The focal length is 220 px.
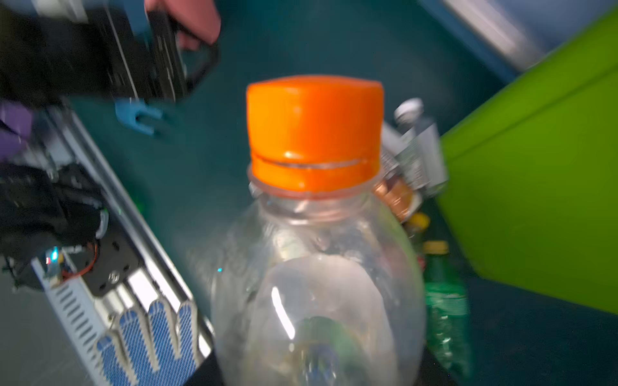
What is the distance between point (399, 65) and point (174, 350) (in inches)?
24.28

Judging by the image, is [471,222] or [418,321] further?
[471,222]

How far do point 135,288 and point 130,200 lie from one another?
0.128 metres

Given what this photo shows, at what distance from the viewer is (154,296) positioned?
319 millimetres

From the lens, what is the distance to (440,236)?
1.241ft

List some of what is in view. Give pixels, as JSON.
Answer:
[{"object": "orange cap", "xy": [314, 133]}]

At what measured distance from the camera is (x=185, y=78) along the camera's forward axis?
189 mm

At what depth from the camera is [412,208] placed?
32.4 cm

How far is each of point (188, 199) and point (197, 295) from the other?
14.1cm

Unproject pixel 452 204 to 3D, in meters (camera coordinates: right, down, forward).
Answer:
(0.238, 0.043, 0.366)

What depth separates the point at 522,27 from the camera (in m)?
0.408

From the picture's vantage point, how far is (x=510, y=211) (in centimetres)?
27.2

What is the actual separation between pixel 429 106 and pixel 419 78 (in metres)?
0.063

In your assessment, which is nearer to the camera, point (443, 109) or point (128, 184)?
point (128, 184)

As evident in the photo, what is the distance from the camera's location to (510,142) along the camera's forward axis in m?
0.246

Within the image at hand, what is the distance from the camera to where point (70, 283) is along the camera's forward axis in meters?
0.315

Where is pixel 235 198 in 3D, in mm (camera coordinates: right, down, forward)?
(-130, 35, 369)

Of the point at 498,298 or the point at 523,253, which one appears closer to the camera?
the point at 523,253
